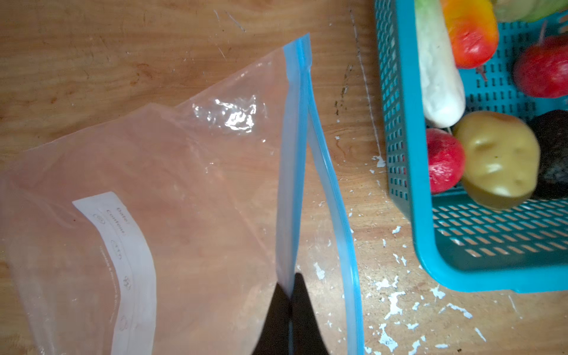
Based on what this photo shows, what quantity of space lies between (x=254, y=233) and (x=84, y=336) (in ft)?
0.756

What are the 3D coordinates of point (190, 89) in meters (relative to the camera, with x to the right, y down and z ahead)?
(-0.118, -0.090, 0.238)

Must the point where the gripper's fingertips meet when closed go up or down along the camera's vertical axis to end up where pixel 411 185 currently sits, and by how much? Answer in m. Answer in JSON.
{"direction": "up", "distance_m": 0.041}

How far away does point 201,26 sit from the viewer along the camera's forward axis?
239 millimetres

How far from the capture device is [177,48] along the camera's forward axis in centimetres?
23.8

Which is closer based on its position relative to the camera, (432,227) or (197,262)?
(432,227)

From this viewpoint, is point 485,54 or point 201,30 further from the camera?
point 201,30

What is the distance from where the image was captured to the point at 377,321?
23.6cm

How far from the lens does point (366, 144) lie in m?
0.237

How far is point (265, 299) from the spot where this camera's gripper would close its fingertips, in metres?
0.171

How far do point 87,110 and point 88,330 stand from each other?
244mm

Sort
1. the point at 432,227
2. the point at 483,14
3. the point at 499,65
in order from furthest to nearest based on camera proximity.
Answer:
the point at 499,65
the point at 483,14
the point at 432,227

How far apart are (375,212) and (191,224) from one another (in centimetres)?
22.0

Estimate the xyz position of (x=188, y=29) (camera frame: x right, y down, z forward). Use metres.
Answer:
(-0.120, -0.158, 0.239)

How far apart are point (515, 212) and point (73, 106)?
0.499 m

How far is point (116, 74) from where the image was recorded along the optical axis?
238 mm

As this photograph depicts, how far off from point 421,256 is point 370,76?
190 mm

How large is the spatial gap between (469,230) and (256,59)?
0.893 feet

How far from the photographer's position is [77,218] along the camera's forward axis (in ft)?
0.775

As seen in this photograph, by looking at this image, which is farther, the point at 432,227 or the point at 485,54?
the point at 485,54

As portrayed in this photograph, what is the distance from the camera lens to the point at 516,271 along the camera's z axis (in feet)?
0.429

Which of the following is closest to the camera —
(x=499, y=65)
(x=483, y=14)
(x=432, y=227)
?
(x=432, y=227)

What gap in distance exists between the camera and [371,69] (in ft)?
0.778

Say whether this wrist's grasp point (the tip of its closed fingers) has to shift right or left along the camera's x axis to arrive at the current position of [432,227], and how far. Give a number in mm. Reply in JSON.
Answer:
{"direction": "right", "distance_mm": 95}

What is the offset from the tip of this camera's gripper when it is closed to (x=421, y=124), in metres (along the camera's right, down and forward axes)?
(0.089, -0.079, 0.037)

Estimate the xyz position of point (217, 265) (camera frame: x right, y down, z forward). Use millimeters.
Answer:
(-85, 105, 236)

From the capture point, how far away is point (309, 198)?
0.779 ft
